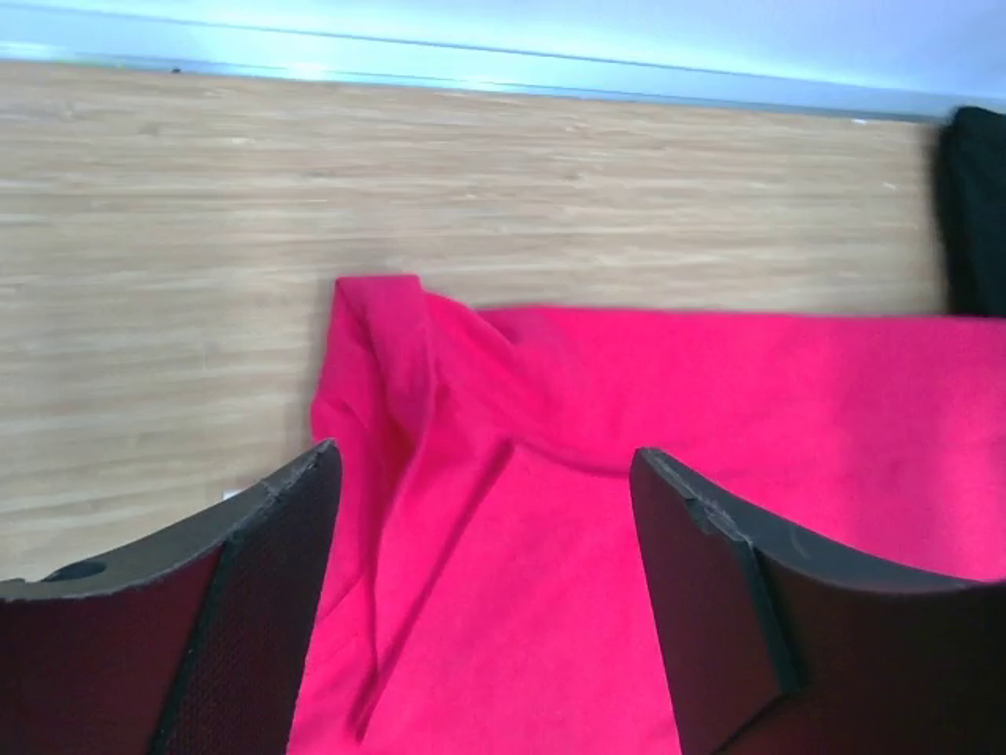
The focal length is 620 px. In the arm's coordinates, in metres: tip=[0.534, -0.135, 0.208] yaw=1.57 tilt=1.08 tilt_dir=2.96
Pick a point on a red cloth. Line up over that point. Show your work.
Red cloth: at (488, 622)
Spot straight below the gripper: (382, 474)
Offset right in the picture ≈ 0.060 m
Offset up in the picture ≈ -0.076 m
Picture right, in the arm's axes = (cos(yaw), sin(yaw)) = (cos(1.57), sin(1.57)) = (0.001, 1.000)
Picture up, in the arm's axes = (-sin(yaw), cos(yaw)) = (-1.000, 0.001)
Move = offset right × picture right + offset up × picture up = 0.060 × (0.001, 1.000) + (-0.076) × (-1.000, 0.001) = (0.076, 0.060) m
New position = tip + move = (0.534, -0.135) + (0.076, 0.060) = (0.610, -0.075) m
Length of the move = √(0.076² + 0.060²) = 0.097 m
Lined up to begin with (within 0.02 m)? 0.097 ≥ 0.02, so no
